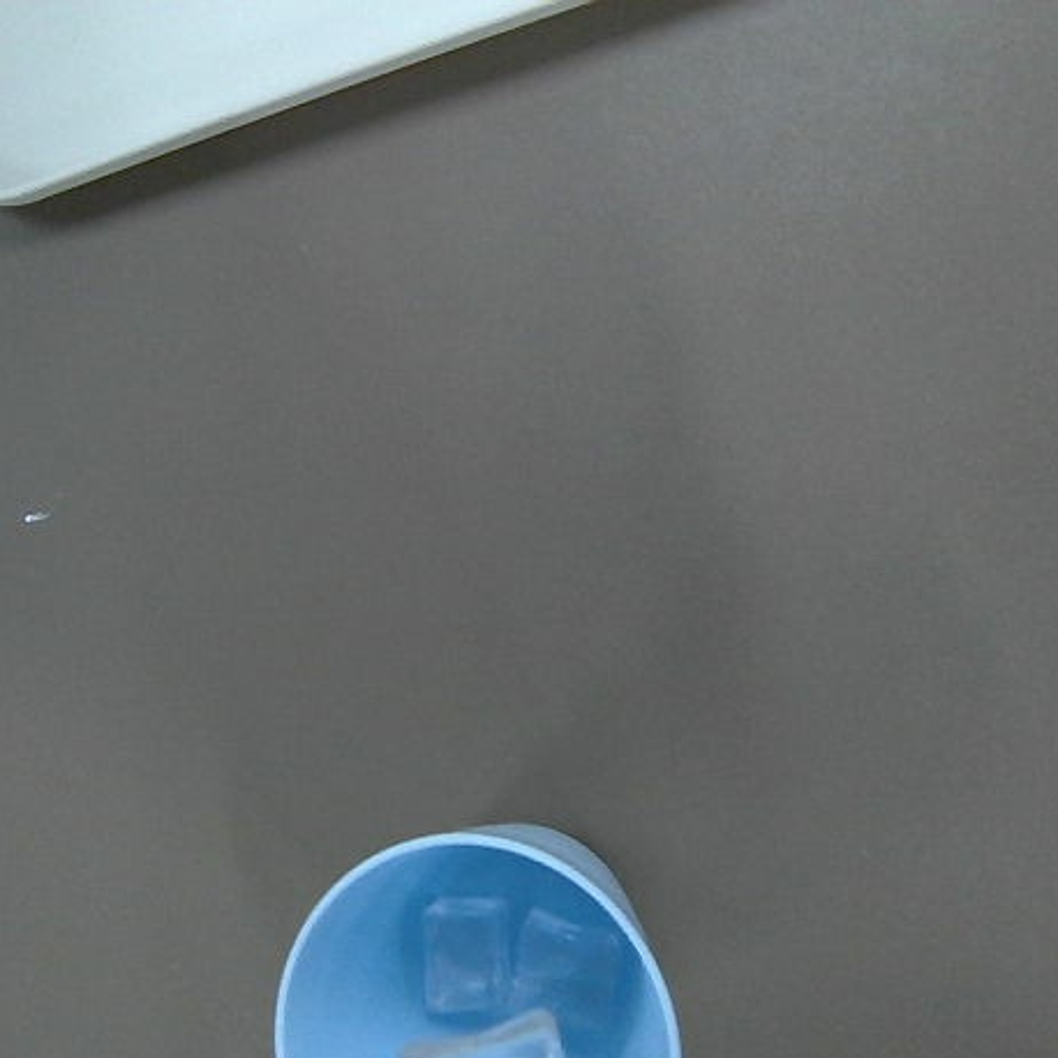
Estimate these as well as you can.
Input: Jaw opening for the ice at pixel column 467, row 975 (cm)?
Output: 2.1 centimeters.
